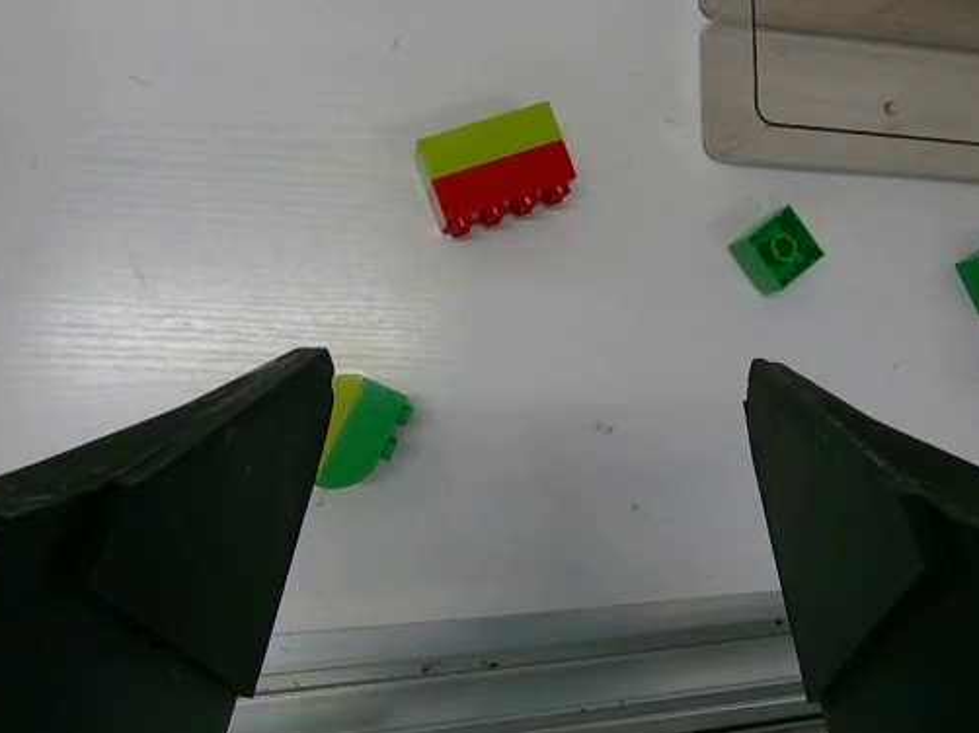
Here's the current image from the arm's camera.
Prompt: If the arm is centered on the green brick located at 775,250 and needs to be centered on the yellow-green brick located at 469,147, does it move left or right in the camera view?
Response: Left

Prompt: To guide a person at the camera from the green brick located at 775,250 to the yellow-green brick located at 469,147, do I say go right or left?
Response: Left

